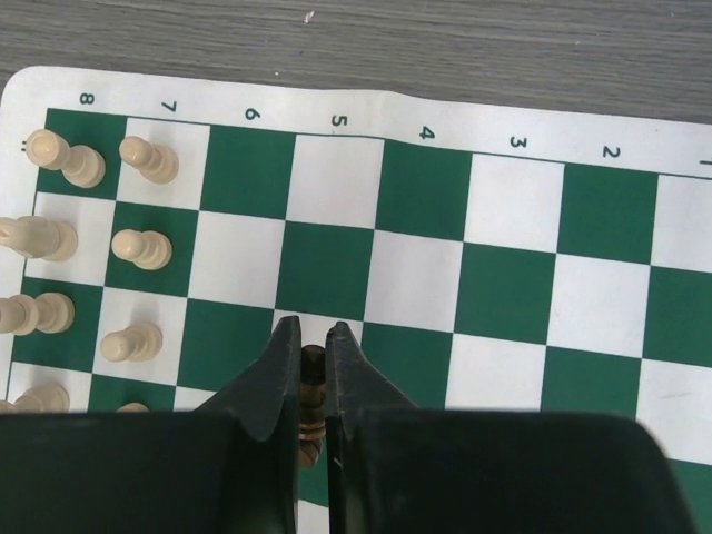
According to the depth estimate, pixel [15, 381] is 195 millimeters from the camera.
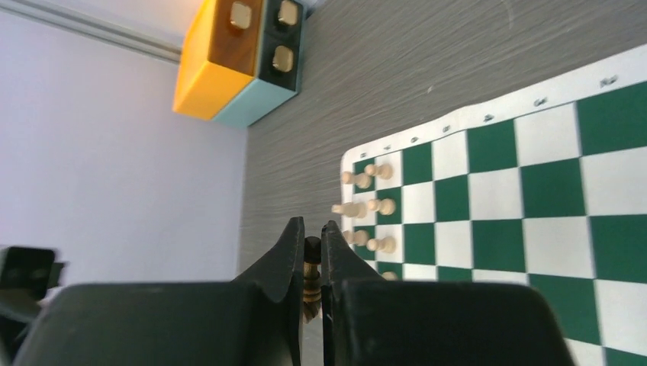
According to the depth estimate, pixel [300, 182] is 495 millimeters from the camera.
